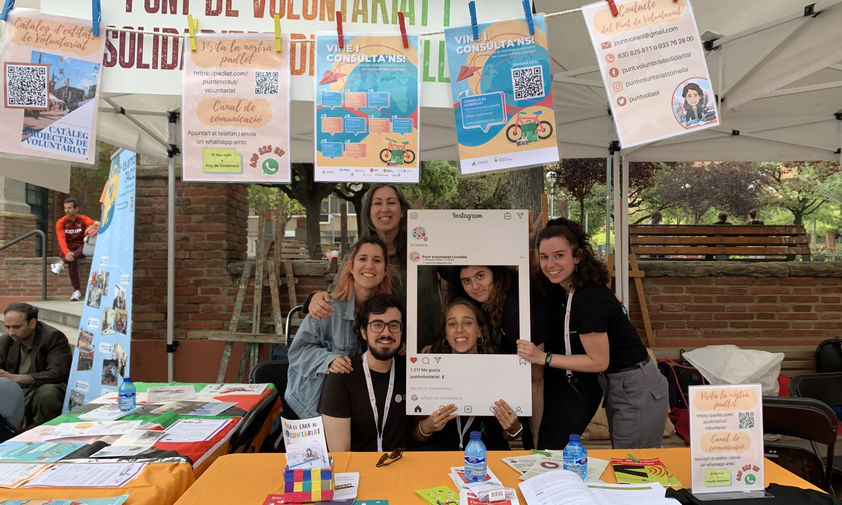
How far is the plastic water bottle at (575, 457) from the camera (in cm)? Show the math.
Edge pixels: (578, 434), (578, 474)
Actual size ~ 14.0 cm
Apparent size = 474 - 434 = 40 px
Focal length ~ 490 px
Depth = focal length * actual size / apparent size = 490 * 14.0 / 40 = 171.5 cm
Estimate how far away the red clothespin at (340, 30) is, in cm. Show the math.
Edge pixels: (338, 11), (341, 49)
Actual size ~ 16.7 cm
Apparent size = sqrt((341 - 338)**2 + (49 - 11)**2) = 38 px
Depth = focal length * actual size / apparent size = 490 * 16.7 / 38 = 215.3 cm
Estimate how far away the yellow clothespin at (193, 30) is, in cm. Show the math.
Edge pixels: (191, 14), (194, 50)
Actual size ~ 15.5 cm
Apparent size = sqrt((194 - 191)**2 + (50 - 14)**2) = 36 px
Depth = focal length * actual size / apparent size = 490 * 15.5 / 36 = 211.0 cm
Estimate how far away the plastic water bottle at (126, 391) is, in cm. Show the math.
Edge pixels: (127, 376), (127, 411)
Actual size ~ 18.4 cm
Apparent size = 411 - 376 = 35 px
Depth = focal length * actual size / apparent size = 490 * 18.4 / 35 = 257.6 cm
